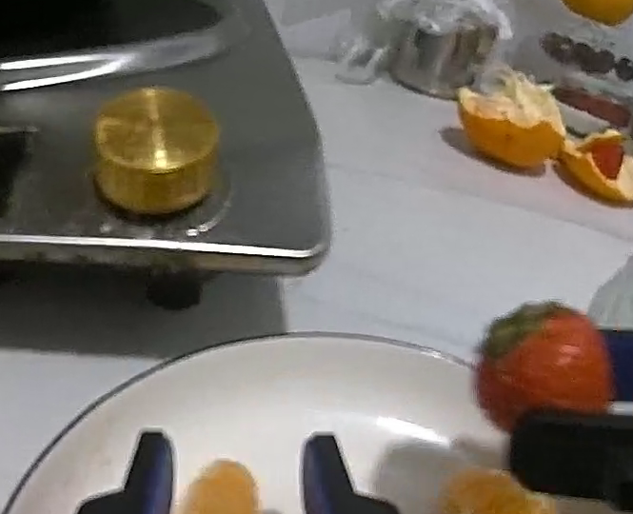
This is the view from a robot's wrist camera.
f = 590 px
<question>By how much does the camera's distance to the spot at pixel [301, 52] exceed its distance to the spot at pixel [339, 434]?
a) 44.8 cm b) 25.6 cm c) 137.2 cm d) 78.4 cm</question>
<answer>a)</answer>
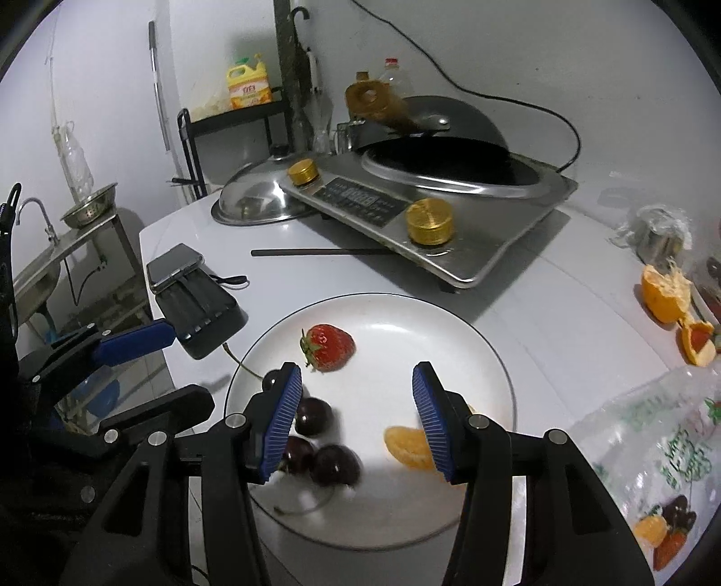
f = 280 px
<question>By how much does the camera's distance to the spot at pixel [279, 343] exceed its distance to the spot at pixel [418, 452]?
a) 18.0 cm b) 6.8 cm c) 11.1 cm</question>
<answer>b)</answer>
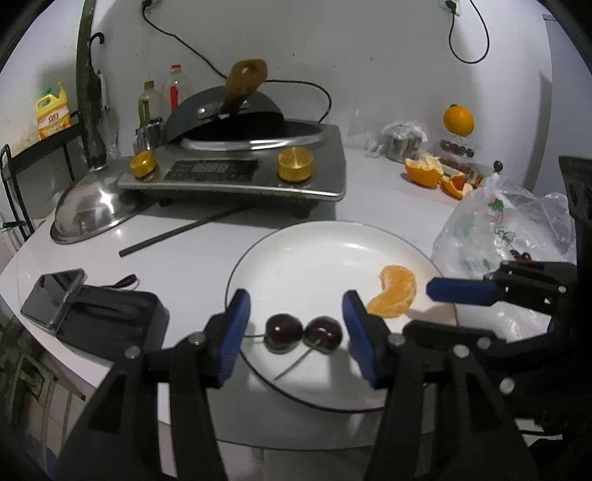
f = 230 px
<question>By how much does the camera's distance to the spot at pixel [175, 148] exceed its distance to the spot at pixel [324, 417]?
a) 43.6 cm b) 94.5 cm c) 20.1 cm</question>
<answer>c)</answer>
